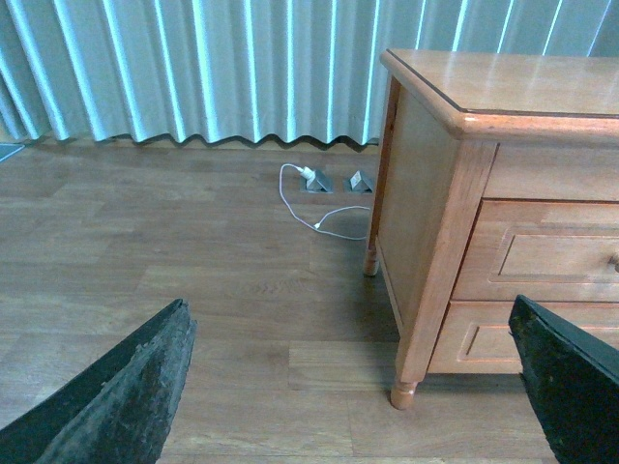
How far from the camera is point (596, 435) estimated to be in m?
0.072

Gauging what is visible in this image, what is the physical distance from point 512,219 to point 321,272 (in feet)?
1.947

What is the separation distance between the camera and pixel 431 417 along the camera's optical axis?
65.0 cm

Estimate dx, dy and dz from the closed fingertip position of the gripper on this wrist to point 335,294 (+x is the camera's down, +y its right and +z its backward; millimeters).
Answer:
(115, 51, -811)

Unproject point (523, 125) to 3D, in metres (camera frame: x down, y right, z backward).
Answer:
(-0.105, 0.199, -0.356)

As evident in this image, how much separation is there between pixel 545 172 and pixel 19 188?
1554mm

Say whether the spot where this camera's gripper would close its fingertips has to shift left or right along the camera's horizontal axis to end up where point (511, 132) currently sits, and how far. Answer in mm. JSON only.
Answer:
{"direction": "right", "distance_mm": 179}

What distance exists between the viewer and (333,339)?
79.5 cm

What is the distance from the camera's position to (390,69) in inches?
25.06

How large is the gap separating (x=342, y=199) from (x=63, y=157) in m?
1.153

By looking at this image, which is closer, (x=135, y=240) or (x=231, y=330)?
(x=231, y=330)

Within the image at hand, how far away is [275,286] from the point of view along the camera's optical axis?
931 mm

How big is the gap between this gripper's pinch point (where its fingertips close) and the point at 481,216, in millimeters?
376

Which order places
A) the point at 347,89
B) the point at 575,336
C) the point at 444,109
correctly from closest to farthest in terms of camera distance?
1. the point at 575,336
2. the point at 444,109
3. the point at 347,89

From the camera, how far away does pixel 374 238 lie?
907mm

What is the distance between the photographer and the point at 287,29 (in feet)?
4.582

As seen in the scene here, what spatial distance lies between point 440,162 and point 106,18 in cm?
142.8

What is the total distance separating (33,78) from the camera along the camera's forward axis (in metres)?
1.495

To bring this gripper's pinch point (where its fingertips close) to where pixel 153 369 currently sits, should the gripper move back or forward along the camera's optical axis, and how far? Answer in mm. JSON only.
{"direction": "back", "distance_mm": 20}

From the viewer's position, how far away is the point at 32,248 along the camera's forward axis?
3.369 ft

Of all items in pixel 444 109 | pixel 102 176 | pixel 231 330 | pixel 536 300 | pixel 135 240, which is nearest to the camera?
pixel 444 109

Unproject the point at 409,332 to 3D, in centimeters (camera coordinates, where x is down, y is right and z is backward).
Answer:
(13.6, 14.4, -55.4)

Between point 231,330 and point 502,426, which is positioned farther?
point 231,330

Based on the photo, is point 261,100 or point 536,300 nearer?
point 536,300

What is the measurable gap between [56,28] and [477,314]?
1670 millimetres

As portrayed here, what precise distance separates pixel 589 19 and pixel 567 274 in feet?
4.447

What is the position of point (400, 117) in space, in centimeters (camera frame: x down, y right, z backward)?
(-20.0, 15.3, -64.1)
